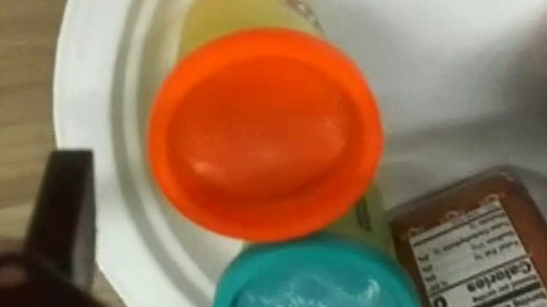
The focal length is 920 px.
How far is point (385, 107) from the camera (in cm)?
25.6
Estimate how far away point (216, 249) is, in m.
0.275
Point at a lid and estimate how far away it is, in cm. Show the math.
Pixel: (264, 115)
Edges: (149, 135), (381, 135)
Size in the image = 381 - 149 = 232 px
Real size: about 4.9 cm
Distance = focal length * real size / size in the image = 920 * 4.9 / 232 = 19.4 cm
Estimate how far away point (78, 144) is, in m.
0.247
